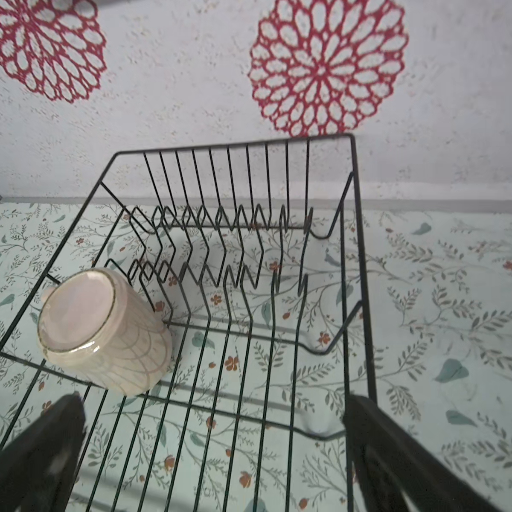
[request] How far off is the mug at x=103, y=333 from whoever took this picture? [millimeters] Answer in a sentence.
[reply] As far as I can tell, the mug at x=103, y=333 is 225 millimeters from the camera.
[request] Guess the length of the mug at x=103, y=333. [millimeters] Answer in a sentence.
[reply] The span of the mug at x=103, y=333 along its longest direction is 138 millimeters.
